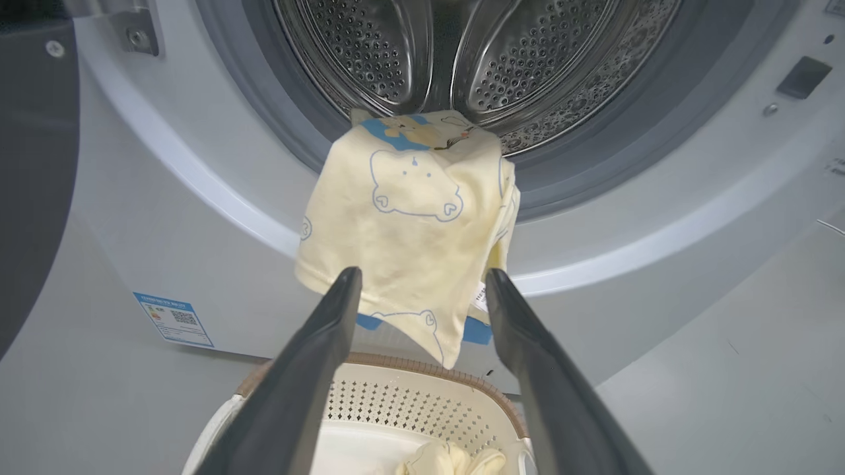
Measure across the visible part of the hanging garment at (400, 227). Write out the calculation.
Physical size ~ 14.2 cm
Edge pixels: (306, 206), (507, 252)
Apparent size = sqrt((507 - 306)**2 + (252 - 206)**2) = 206 px
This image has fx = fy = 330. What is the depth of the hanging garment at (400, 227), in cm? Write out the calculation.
Distance from the camera = focal length * physical size / apparent size = 330 * 14.2 / 206 = 22.7 cm
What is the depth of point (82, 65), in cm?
18.2
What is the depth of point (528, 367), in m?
0.07
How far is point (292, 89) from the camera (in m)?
0.22
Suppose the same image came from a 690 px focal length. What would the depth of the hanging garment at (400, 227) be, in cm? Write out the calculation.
Distance from the camera = focal length * physical size / apparent size = 690 * 14.2 / 206 = 47.6 cm
